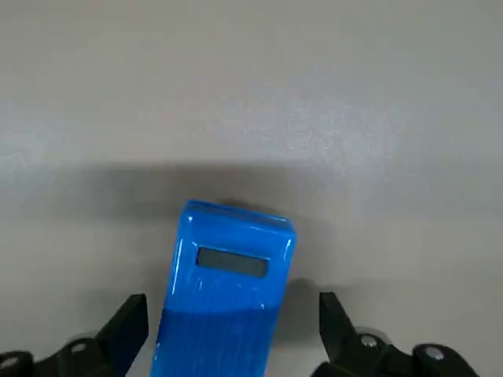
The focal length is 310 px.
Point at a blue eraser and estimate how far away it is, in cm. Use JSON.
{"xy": [233, 254], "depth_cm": 13.0}
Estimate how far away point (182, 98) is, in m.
0.16
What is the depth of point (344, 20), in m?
0.15
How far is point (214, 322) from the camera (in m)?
0.13
